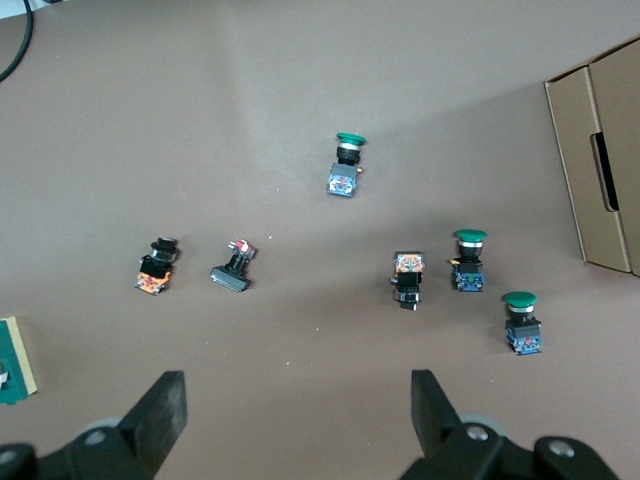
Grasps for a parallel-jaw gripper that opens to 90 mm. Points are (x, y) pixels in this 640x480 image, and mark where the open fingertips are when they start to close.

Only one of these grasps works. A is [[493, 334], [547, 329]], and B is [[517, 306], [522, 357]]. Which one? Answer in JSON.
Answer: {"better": "A", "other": "finger_hits_object"}

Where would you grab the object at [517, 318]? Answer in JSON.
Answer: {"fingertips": [[498, 323], [541, 318]]}

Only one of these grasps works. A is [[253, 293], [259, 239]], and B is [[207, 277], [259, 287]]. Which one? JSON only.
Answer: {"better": "B", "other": "slips"}

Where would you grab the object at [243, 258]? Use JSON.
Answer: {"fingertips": [[232, 294], [239, 231]]}

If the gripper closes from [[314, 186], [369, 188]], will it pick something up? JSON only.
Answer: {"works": true}

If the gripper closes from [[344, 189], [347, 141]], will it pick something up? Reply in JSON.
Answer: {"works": false, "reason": "too_narrow"}

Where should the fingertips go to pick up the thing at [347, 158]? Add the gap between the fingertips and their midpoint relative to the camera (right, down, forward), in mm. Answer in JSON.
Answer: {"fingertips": [[325, 162], [369, 170]], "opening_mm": 58, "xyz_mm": [33, -99, 509]}

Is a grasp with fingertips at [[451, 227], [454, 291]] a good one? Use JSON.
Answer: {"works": true}

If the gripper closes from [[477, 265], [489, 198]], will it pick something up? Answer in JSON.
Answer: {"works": false, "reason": "finger_hits_object"}

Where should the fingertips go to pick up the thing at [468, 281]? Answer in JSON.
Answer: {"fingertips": [[441, 258], [485, 259]]}

